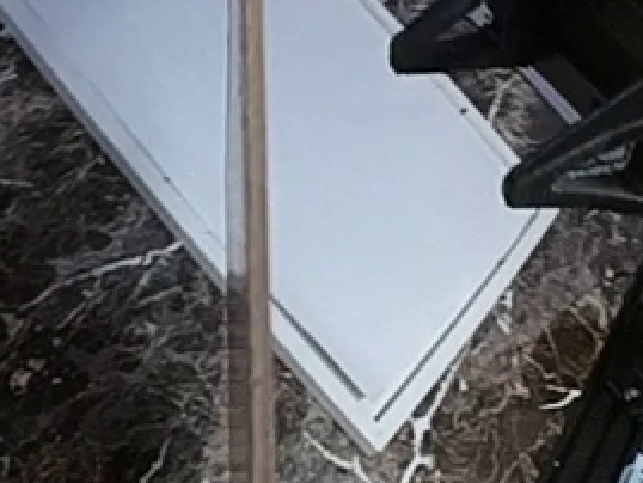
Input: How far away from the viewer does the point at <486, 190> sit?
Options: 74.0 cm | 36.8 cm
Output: 74.0 cm
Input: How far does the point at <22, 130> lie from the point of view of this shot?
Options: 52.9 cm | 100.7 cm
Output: 52.9 cm
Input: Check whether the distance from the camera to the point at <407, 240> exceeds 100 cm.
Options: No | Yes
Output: No
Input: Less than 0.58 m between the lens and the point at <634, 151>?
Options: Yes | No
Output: Yes
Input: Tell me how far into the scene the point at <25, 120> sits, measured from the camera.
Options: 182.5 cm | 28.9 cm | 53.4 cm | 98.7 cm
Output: 53.4 cm
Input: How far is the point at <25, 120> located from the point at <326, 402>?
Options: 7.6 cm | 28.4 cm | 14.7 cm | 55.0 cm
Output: 28.4 cm
